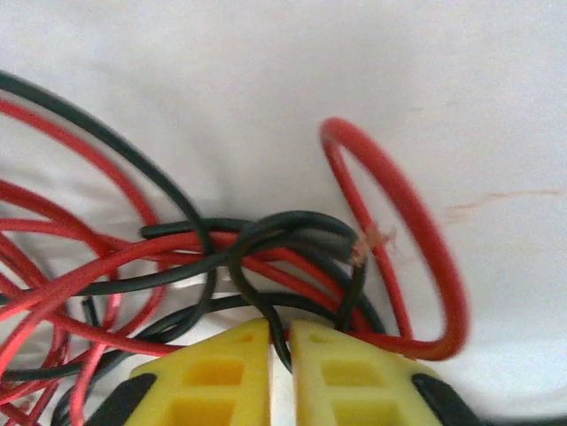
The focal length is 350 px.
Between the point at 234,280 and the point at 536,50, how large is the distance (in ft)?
0.25

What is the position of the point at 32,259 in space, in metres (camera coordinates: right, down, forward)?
(-0.070, 0.013, 0.097)

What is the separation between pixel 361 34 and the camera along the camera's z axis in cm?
6.8

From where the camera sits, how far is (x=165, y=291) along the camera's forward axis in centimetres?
9.3

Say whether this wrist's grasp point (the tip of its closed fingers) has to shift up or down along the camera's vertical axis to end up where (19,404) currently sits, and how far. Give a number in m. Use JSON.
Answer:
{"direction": "down", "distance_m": 0.034}

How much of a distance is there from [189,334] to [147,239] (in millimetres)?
32

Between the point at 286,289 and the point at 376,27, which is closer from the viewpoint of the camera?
the point at 376,27

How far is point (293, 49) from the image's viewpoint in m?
0.07

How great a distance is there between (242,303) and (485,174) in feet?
0.21

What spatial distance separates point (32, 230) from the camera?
8.8 centimetres

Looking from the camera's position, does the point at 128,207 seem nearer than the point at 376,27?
No

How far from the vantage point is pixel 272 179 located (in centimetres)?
8.1

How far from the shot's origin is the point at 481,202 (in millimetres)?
76

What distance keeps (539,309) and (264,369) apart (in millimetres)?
67

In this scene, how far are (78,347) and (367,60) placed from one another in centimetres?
11.5

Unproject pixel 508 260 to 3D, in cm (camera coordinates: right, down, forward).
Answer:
(5.2, 1.1, 8.0)

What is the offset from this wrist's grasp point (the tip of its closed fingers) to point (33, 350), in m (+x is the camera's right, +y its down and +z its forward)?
(-0.082, 0.011, 0.018)

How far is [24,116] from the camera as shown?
0.260ft

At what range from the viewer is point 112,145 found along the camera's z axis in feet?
0.25

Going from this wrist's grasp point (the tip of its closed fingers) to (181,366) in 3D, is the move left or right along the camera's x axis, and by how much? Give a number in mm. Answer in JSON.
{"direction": "left", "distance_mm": 21}

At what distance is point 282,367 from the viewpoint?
99 mm

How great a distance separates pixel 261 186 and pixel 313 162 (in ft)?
0.04

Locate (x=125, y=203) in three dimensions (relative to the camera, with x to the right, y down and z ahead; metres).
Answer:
(-0.039, -0.002, 0.087)

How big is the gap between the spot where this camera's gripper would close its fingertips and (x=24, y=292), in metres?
0.07
